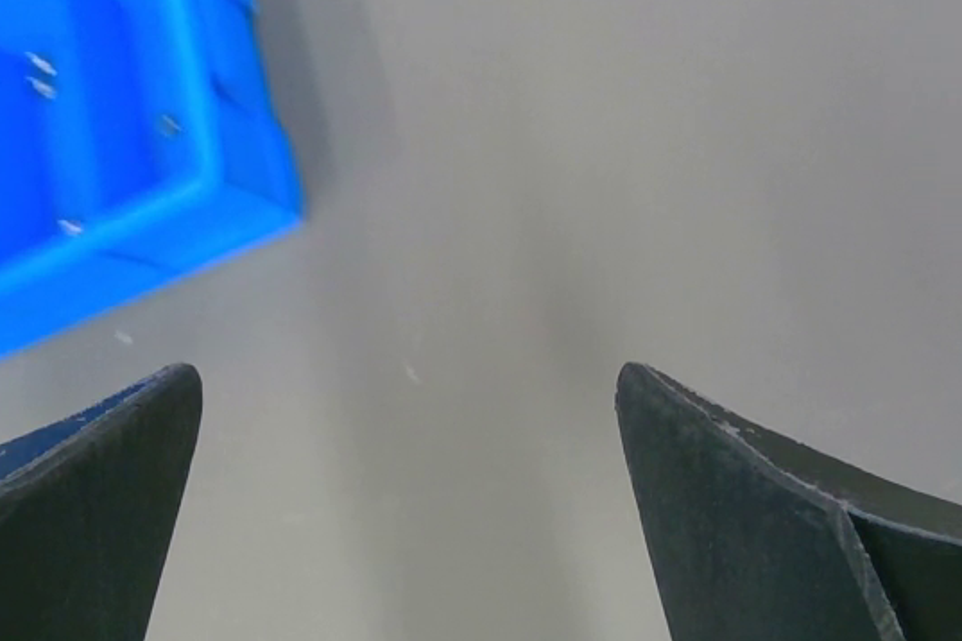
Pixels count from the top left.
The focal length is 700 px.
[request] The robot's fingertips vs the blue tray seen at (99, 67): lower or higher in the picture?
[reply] In the picture, the robot's fingertips appear lower than the blue tray seen at (99, 67).
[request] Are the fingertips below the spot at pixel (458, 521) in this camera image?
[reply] No.
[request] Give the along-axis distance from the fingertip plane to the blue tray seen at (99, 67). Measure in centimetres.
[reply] The blue tray seen at (99, 67) is 27.5 cm ahead.
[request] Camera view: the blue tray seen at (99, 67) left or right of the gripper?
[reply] Easy: left.
